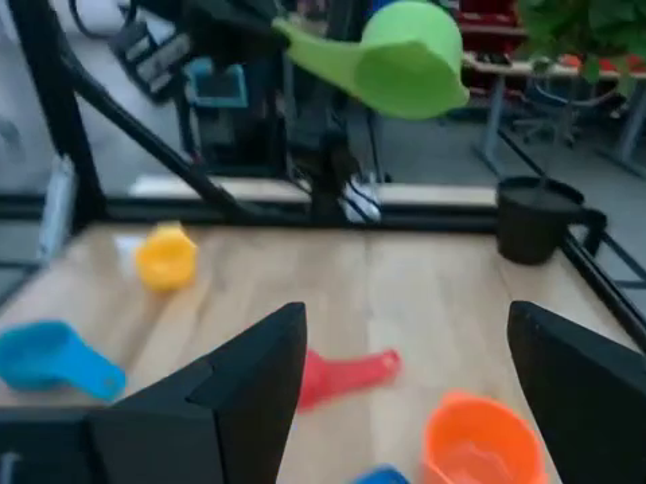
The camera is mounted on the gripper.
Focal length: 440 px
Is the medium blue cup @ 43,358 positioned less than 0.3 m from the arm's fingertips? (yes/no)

No.

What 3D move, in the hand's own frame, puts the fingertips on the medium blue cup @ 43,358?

Left by 0.302 m, down by 0.178 m and forward by 0.235 m.

